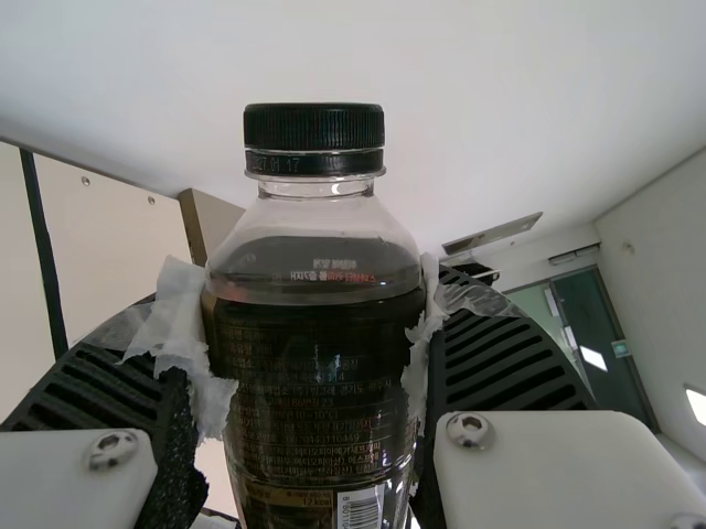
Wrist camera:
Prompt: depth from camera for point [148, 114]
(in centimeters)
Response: 59.4 cm

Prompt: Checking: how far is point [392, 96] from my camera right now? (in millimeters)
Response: 654 mm

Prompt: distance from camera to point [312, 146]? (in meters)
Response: 0.097 m

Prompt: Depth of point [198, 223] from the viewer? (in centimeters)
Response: 78.5 cm

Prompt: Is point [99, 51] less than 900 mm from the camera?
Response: Yes

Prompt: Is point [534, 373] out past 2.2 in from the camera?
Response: Yes

